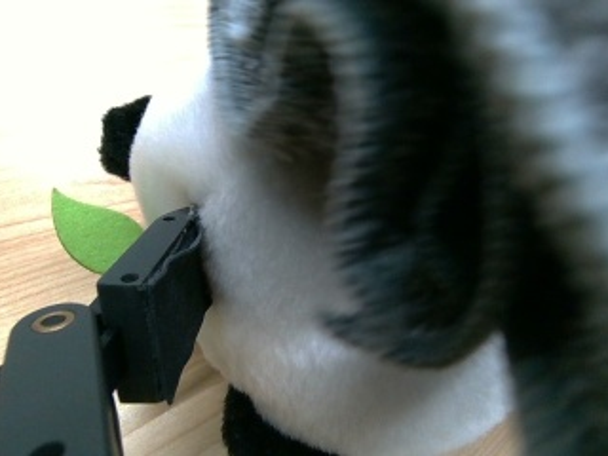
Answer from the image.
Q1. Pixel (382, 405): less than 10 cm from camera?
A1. Yep.

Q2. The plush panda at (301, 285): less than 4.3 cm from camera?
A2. Nope.

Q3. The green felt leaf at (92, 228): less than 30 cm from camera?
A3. Yep.

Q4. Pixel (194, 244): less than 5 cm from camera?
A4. Nope.

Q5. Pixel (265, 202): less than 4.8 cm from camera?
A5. Nope.

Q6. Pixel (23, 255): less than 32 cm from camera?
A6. Yep.

